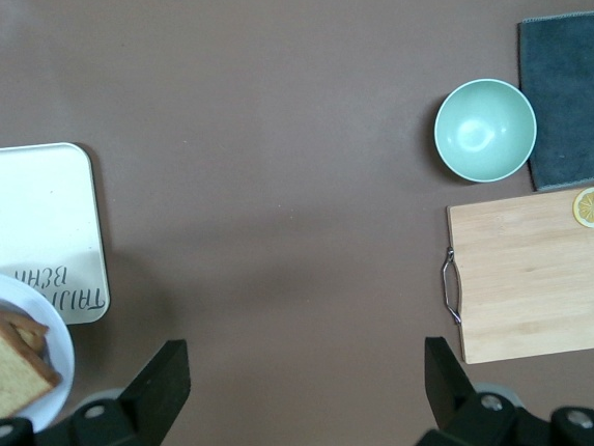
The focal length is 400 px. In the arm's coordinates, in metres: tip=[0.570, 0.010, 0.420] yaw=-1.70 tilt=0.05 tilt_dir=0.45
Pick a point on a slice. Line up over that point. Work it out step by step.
Slice: pixel (26, 378)
Where the gripper would land: (331, 217)
Gap right in the image ≈ -0.328 m
Gap up in the image ≈ -0.147 m
Image right, in the arm's axes = (cos(yaw), sin(yaw)) = (cos(-1.70), sin(-1.70)) = (-0.129, -0.992)
Image up, in the arm's axes = (-sin(yaw), cos(yaw)) = (0.992, -0.129)
Move = gap right × image right + gap up × image up = -0.328 × (-0.129, -0.992) + (-0.147) × (0.992, -0.129) = (-0.104, 0.344) m
Target = tip + move = (0.570, 0.010) + (-0.104, 0.344) = (0.466, 0.354) m
Distance to move = √((-0.104)² + 0.344²) = 0.359 m
Lined up to begin with (within 0.02 m)? 0.359 ≥ 0.02, so no
